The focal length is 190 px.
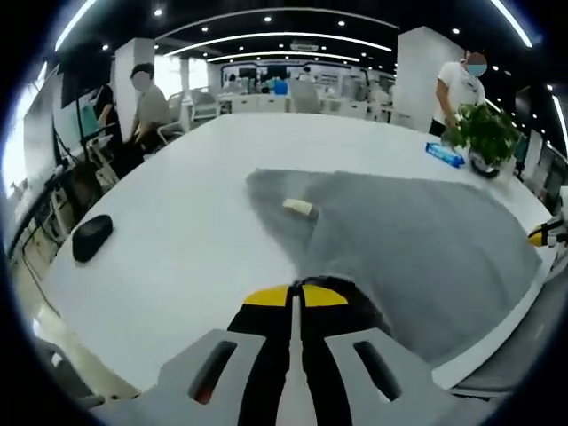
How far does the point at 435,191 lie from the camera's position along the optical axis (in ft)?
1.062

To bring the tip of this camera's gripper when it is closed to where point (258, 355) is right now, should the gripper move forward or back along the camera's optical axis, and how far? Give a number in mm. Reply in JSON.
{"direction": "back", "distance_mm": 74}

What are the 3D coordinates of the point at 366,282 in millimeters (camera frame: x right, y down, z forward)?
(74, 75, 167)

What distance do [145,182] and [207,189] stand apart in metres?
0.193

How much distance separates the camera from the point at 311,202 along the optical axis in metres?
0.275

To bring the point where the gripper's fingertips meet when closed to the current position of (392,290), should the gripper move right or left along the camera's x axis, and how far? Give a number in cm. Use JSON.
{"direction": "right", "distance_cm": 10.4}

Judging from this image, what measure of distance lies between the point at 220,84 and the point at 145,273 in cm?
625.6

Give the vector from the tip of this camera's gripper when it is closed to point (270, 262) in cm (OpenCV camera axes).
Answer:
(-2.0, 0.6, 6.5)

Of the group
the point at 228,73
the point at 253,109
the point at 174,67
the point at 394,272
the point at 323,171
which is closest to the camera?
the point at 394,272

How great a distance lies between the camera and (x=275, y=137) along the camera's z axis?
0.570 m

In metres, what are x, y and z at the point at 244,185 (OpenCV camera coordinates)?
(-0.081, -0.038, 0.316)

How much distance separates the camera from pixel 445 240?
0.206 meters

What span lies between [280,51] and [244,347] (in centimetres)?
644.5

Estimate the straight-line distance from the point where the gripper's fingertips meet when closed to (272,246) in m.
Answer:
0.085

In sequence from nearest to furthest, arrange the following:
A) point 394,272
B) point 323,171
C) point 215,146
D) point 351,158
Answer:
point 394,272, point 323,171, point 351,158, point 215,146

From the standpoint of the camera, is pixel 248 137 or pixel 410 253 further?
pixel 248 137

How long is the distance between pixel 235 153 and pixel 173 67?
16.797ft

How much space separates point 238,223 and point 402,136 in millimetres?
873

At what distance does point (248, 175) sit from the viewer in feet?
1.140

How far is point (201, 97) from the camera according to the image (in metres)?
2.013

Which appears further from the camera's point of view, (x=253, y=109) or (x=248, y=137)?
(x=253, y=109)

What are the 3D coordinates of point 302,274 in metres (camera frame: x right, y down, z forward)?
(0.010, 0.066, 0.177)

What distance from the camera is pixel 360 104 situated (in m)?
2.328

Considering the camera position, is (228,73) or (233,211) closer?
(233,211)

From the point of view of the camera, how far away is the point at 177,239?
0.206 metres

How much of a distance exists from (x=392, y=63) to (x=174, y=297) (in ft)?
21.965

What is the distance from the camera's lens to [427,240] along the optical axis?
209 mm
